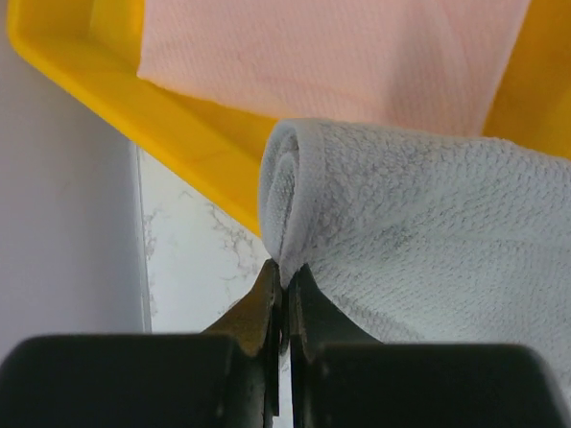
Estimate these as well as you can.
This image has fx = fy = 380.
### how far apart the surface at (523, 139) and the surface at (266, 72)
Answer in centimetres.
16.9 cm

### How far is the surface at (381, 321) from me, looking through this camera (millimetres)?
163 mm

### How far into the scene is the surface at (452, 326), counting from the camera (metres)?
0.169 m

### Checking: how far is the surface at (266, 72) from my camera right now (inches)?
10.2 in

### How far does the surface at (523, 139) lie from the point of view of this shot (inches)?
8.8 in

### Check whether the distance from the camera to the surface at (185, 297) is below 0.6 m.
yes

